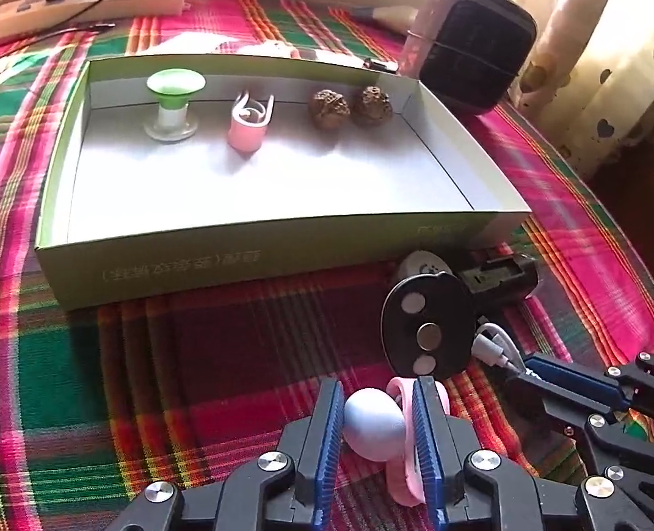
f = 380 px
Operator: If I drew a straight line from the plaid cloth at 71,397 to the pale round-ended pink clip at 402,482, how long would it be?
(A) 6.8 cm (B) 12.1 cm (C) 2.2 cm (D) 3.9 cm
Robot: B
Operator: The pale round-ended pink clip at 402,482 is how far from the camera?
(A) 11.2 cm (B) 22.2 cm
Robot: A
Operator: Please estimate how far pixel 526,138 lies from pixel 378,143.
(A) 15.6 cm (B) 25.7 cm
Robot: B
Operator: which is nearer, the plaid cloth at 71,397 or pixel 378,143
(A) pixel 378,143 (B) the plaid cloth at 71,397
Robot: B
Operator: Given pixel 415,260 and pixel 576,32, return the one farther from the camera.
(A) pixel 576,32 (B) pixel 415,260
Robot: A
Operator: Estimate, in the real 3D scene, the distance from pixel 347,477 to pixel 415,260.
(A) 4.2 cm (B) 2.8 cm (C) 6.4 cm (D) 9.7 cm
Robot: D
